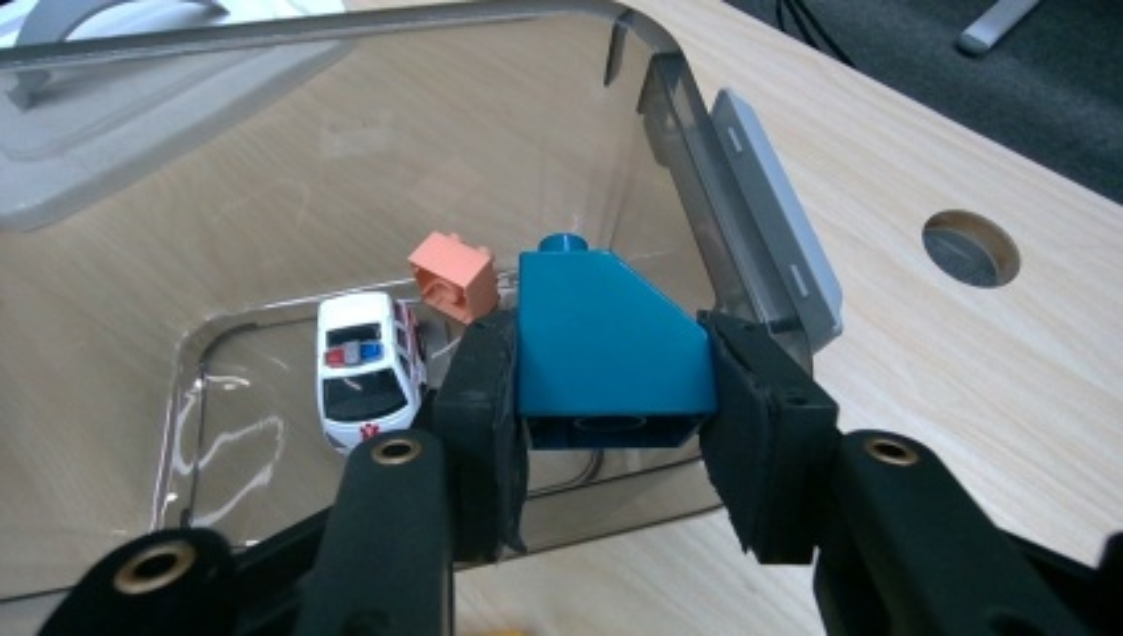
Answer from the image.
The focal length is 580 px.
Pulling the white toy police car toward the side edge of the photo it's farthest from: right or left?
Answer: right
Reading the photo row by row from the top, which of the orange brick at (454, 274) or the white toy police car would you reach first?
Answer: the orange brick
